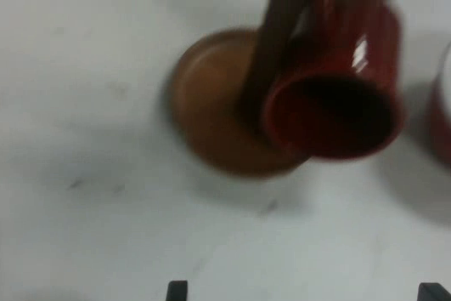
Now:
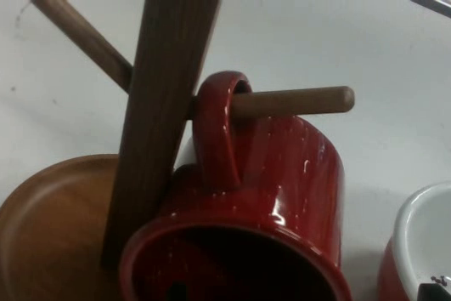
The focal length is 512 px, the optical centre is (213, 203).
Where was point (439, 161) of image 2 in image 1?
out of view
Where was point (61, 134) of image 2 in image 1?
[192, 15]
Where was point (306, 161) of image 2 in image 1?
[378, 26]
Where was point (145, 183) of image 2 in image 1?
[276, 50]
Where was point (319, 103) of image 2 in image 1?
out of view
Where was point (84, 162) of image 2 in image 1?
[218, 36]
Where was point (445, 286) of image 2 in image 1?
out of view
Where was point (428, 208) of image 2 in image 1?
out of view
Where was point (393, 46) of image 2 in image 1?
out of view
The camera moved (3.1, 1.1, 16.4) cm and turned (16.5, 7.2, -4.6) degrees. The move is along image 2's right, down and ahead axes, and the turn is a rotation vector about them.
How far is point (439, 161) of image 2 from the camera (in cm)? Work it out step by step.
In image 1: out of view, so can't triangulate
Depth ≈ 46.4 cm
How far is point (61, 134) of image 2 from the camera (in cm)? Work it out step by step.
In image 1: (192, 15)
Lens distortion: small
Corrected for the turn = (192, 15) rotated by (-16.5, -7.2, 4.6) degrees = (138, 166)
Shift in x = 138 − 61 = 77 px
Pixels from centre = 138 − 213 = -75 px
Depth = (focal length × move right − pixels from centre × move ahead) ÷ shift = (512 × 3.1 − (-75) × 16.4) ÷ 77 = (1587.2 − (-1230)) ÷ 77 = 2817.2 ÷ 77 = 36.6 cm
